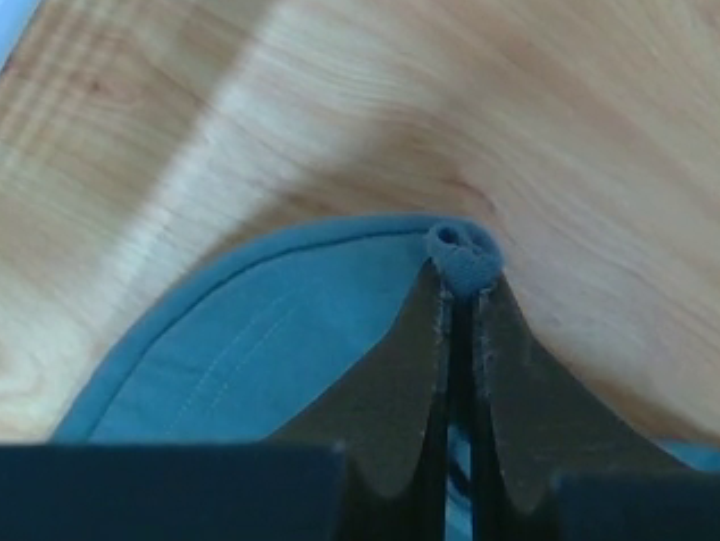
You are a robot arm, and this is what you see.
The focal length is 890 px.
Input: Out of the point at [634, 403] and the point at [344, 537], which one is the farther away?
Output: The point at [634, 403]
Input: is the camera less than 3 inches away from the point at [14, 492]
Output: Yes
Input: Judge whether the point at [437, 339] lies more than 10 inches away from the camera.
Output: No
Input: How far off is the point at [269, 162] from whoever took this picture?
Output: About 8.3 inches
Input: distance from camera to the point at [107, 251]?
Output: About 8.6 inches
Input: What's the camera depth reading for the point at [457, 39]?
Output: About 7.9 inches
